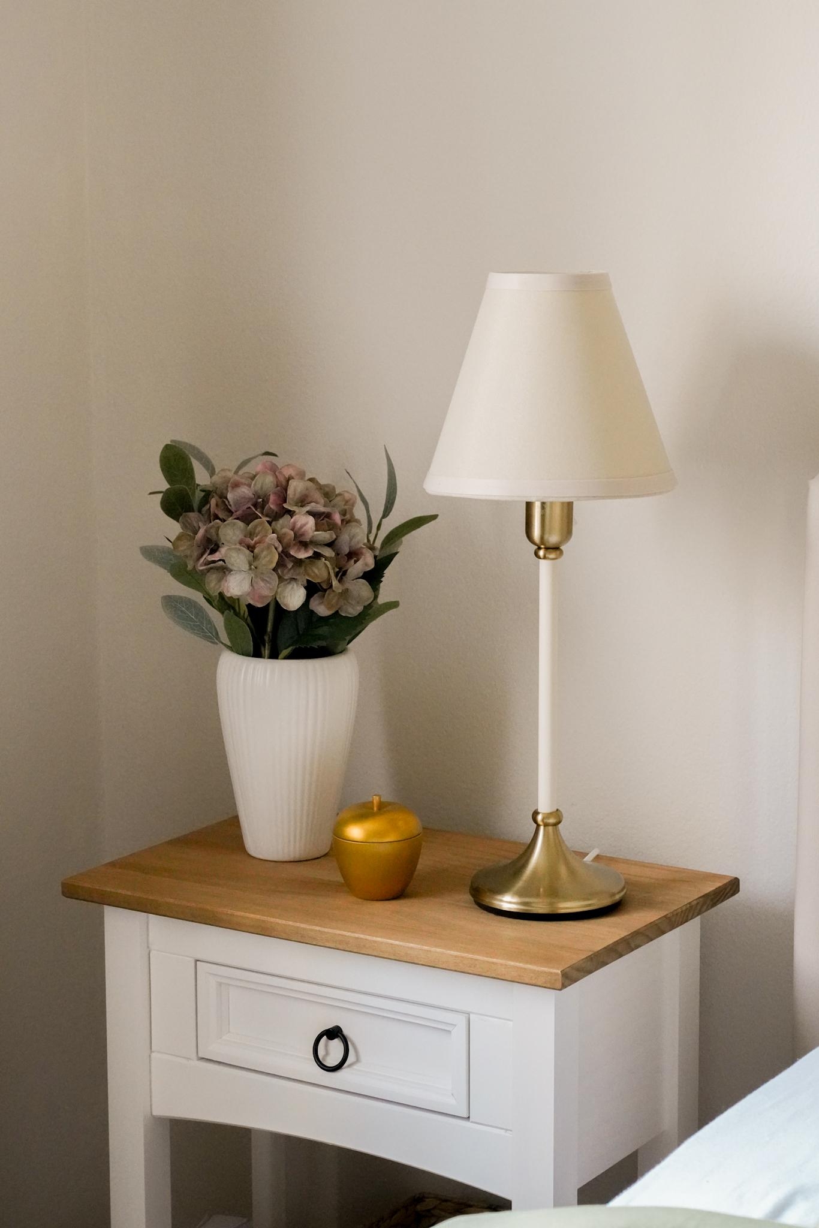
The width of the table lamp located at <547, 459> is 0.6 ft.
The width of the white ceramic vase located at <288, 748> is 0.4 ft.
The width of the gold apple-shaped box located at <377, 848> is 0.2 ft.
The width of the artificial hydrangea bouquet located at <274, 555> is 0.8 ft.
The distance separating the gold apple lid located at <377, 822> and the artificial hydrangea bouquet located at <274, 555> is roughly 0.8 ft.
